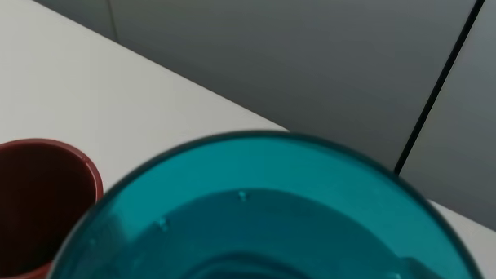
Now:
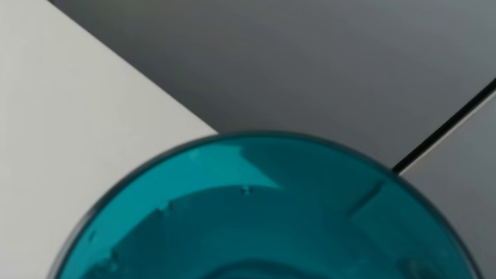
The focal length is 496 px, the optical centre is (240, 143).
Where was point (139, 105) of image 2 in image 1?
[188, 93]
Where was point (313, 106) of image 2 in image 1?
[334, 84]
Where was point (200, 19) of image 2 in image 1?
[233, 38]
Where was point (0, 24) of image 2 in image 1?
[89, 58]
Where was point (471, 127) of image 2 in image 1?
[455, 65]
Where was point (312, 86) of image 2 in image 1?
[327, 67]
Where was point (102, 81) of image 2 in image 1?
[160, 82]
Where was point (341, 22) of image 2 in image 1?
[333, 9]
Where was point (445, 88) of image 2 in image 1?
[425, 39]
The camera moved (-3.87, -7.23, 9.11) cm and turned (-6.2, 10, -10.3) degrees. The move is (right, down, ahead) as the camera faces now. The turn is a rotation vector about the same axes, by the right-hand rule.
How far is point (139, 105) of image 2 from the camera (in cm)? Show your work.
Match in image 1: (188, 93)
Lens distortion: small
Without the rotation = (188, 93) rotated by (6.2, -10, 10.3) degrees = (112, 18)
Parallax in y = 18 - 105 = -87 px
Pixels from centre = 18 - 143 = -125 px
Depth = (focal length * move down - pixels from centre * move ahead) / parallax = (496 * (-7.23) - (-125) * 9.11) / (-87) = (-3586.08 - (-1138.75)) / (-87) = -2447.33 / (-87) = 28.1 cm
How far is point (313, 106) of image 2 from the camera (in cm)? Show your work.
Match in image 1: (334, 84)
Lens distortion: small
Without the rotation = (334, 84) rotated by (6.2, -10, 10.3) degrees = (261, 41)
Parallax in y = 41 - 106 = -65 px
Pixels from centre = 41 - 143 = -102 px
Depth = (focal length * move down - pixels from centre * move ahead) / parallax = (496 * (-7.23) - (-102) * 9.11) / (-65) = (-3586.08 - (-929.22)) / (-65) = -2656.86 / (-65) = 40.9 cm
